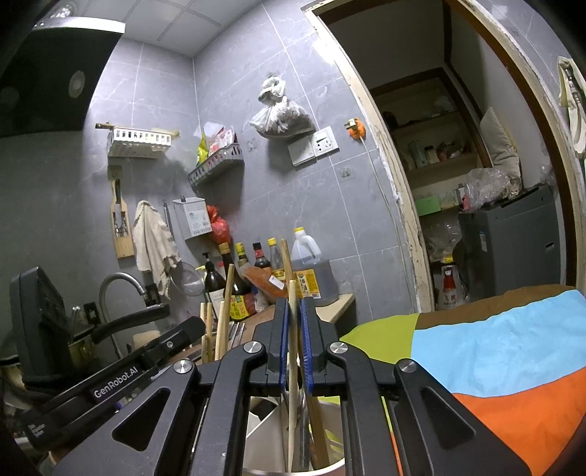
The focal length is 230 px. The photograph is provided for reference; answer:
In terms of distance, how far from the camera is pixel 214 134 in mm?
922

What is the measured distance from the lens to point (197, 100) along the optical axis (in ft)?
3.278

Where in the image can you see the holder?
(322, 470)

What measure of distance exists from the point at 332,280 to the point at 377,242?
0.181 meters

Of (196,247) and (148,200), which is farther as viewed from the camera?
(196,247)

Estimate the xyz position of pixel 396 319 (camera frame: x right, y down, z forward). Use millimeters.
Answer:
(214, 150, 401)

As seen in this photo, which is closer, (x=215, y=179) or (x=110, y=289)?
(x=110, y=289)

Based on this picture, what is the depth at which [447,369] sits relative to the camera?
19.5cm

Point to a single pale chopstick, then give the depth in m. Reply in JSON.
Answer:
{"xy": [293, 293], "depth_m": 0.126}

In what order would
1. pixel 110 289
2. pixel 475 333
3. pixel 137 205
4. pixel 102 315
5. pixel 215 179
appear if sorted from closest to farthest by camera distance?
1. pixel 475 333
2. pixel 102 315
3. pixel 110 289
4. pixel 137 205
5. pixel 215 179

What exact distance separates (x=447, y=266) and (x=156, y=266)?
1.809m

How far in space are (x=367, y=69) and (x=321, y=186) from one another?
1.604m

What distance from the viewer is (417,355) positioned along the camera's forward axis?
25.5 cm

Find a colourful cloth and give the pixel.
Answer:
(494, 348)

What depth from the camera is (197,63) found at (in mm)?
985

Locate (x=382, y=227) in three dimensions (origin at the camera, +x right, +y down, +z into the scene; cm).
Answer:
(27.5, -5.2, 63.9)

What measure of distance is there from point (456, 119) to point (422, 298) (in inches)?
68.11

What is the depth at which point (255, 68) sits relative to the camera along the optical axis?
775 mm

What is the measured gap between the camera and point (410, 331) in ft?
1.065

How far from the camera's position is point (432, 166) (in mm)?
1514
